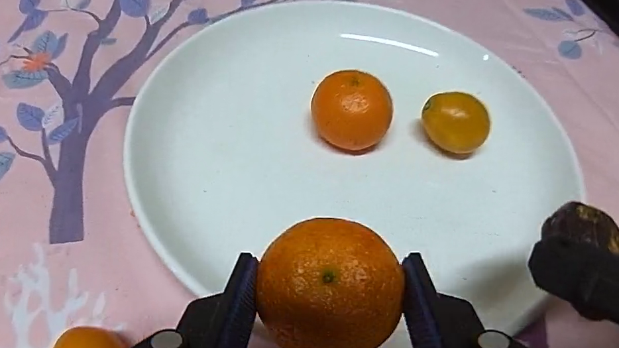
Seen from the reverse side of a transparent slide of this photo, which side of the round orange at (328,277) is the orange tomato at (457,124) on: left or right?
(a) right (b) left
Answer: b
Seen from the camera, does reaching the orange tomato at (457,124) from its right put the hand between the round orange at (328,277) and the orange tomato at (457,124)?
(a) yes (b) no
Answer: b
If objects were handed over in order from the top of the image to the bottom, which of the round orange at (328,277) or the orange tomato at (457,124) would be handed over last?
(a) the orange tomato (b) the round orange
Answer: b
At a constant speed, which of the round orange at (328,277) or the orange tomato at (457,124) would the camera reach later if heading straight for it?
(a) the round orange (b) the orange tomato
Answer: b
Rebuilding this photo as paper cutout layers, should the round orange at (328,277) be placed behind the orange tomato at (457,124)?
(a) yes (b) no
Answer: b
